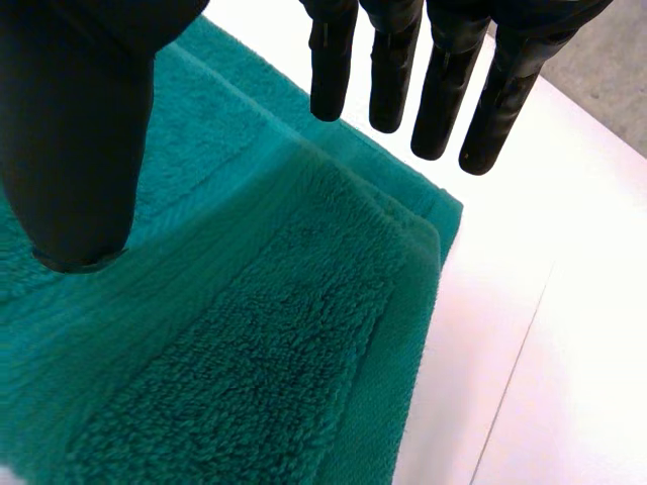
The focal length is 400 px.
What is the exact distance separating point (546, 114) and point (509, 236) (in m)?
0.244

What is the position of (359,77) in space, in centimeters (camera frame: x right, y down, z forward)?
(2.9, -11.7, 28.8)

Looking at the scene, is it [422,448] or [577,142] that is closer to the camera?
[422,448]

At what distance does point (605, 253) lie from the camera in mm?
291

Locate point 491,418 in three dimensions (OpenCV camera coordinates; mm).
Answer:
(73, 77, 169)

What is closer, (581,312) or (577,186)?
(581,312)

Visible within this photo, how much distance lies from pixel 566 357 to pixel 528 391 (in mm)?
42

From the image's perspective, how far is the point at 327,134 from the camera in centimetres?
22.7

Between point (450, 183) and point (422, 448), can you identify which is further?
point (450, 183)

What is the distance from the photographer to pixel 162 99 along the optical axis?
0.186 m

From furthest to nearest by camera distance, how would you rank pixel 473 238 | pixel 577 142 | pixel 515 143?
pixel 577 142 > pixel 515 143 > pixel 473 238

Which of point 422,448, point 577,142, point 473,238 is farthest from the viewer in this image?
point 577,142

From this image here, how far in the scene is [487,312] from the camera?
203 millimetres

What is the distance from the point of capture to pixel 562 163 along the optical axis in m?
0.354

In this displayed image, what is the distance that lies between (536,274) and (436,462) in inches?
5.53

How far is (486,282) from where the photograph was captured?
216mm

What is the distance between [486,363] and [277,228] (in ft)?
0.380

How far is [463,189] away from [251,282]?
6.79 inches

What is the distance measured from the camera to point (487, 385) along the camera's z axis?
0.582 ft

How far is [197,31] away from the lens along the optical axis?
23.4cm

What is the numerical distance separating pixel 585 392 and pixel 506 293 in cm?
6.1

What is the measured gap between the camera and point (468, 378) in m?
0.175

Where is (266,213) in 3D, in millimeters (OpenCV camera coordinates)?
(-22, -11, 164)
